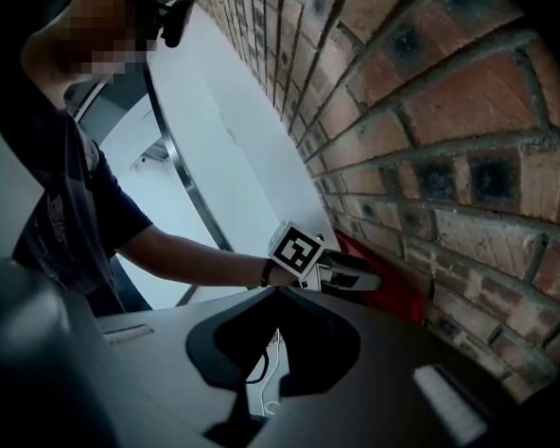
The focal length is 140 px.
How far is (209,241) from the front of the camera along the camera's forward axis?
385.5cm

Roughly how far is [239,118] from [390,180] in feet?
1.776

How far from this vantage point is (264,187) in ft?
1.705

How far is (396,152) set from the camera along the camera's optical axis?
13.2 centimetres

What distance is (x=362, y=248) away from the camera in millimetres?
358

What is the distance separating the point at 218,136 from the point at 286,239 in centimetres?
69.4

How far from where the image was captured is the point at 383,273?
0.264 meters

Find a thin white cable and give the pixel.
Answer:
(262, 389)

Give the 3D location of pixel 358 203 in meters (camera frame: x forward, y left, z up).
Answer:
(0.284, -0.168, 0.043)

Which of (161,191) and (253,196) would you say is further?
(161,191)

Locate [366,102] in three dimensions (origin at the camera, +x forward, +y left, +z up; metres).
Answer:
(0.127, -0.108, 0.149)

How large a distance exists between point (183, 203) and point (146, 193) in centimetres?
125.3

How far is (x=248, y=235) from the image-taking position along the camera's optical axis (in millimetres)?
746

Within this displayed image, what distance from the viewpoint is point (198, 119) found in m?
0.585

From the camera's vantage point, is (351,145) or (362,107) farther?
(351,145)

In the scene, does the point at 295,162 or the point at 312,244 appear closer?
the point at 312,244

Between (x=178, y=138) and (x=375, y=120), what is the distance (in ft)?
2.893

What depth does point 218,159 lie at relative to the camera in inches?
25.44
